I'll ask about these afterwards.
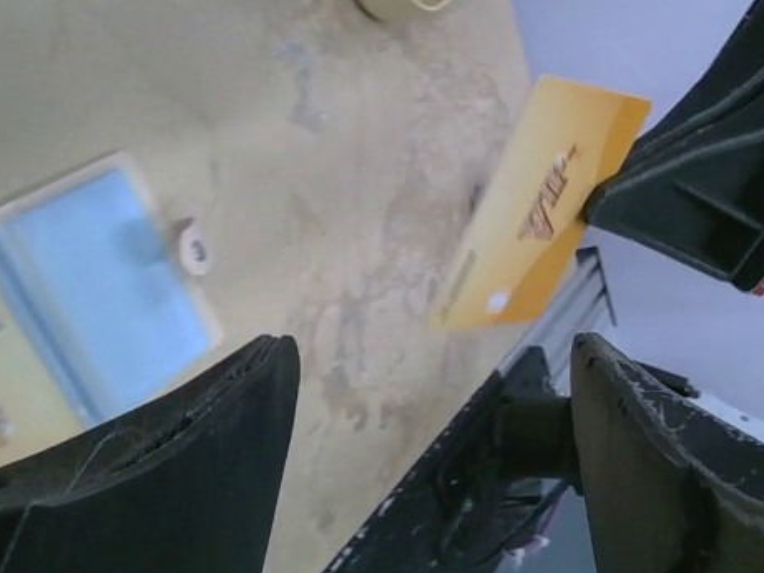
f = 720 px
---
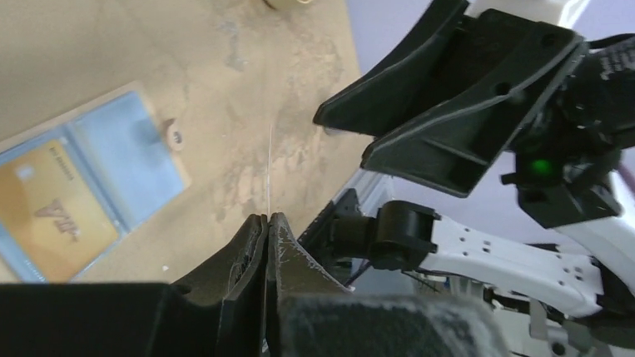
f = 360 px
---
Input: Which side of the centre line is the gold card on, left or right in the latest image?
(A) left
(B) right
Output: (A) left
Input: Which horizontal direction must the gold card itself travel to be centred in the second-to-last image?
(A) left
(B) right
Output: (A) left
